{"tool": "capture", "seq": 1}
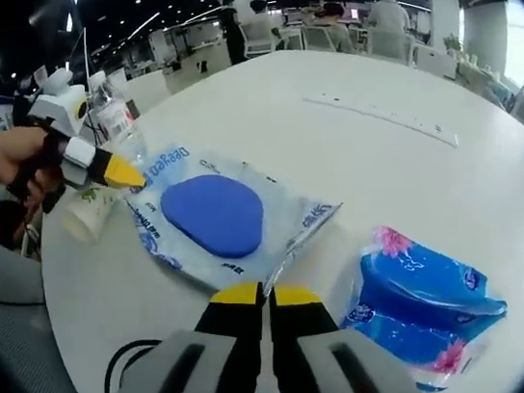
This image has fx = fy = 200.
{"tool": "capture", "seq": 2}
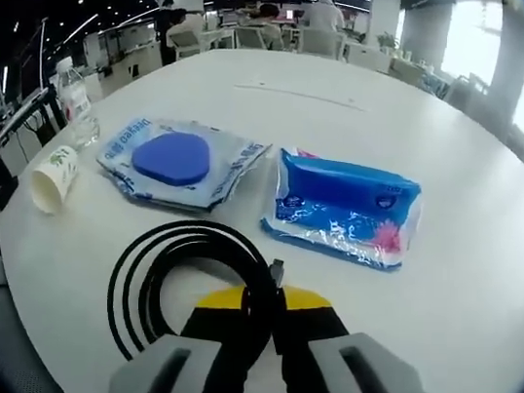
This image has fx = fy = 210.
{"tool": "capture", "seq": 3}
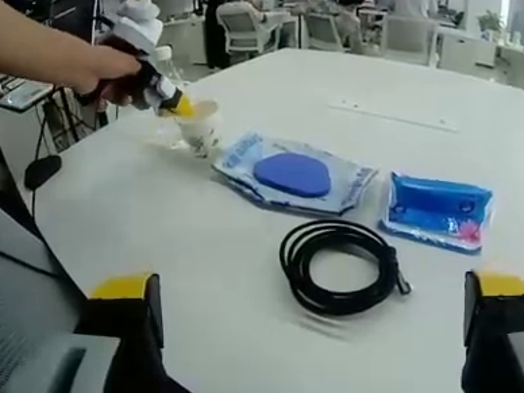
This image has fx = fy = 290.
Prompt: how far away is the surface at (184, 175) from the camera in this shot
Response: 43.0 centimeters

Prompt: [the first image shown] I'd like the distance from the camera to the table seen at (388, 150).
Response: 22.0 centimeters

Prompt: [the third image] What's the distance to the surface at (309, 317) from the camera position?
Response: 23.6 centimeters

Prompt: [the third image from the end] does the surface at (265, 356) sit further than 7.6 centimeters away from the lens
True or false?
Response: true

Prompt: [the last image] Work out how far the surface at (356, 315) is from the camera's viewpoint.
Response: 23.0 centimeters

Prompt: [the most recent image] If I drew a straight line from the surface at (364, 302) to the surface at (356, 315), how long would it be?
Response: 1.7 centimeters

